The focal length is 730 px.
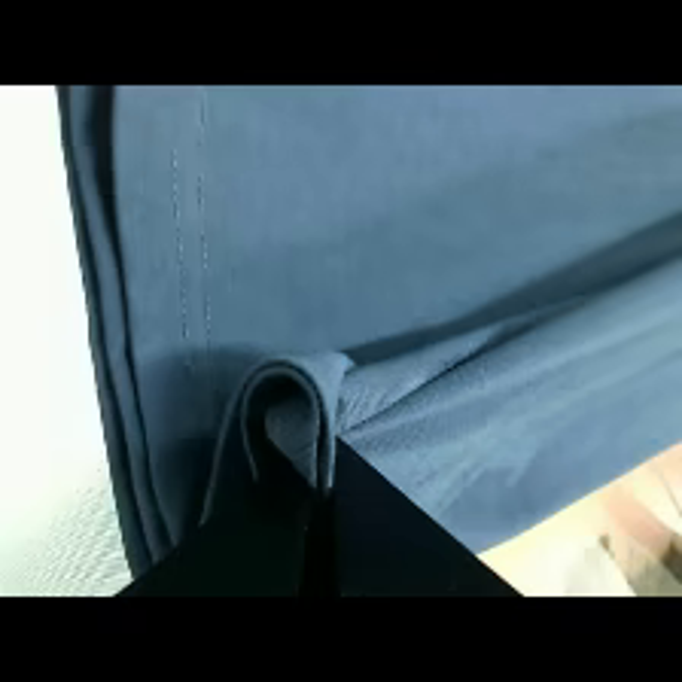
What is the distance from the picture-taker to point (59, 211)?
0.15 m

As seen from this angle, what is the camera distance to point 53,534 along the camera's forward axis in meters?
0.17

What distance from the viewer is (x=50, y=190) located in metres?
0.15

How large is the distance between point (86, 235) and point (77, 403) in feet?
0.12

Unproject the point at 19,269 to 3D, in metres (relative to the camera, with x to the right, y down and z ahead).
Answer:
(-0.061, -0.017, 0.149)

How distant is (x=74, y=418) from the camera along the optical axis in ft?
0.54

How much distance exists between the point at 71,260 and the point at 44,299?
10mm

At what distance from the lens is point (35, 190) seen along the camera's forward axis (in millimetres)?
147

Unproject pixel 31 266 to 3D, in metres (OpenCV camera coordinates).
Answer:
(-0.059, -0.018, 0.151)

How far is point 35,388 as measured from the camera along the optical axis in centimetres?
15.8

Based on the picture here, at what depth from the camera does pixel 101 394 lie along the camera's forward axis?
166 mm

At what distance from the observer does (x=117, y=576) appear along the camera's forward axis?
184 mm

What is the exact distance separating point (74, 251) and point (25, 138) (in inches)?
0.95

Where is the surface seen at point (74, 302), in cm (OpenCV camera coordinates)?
(-5.2, -1.1, 15.8)

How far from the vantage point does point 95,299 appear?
0.525 ft
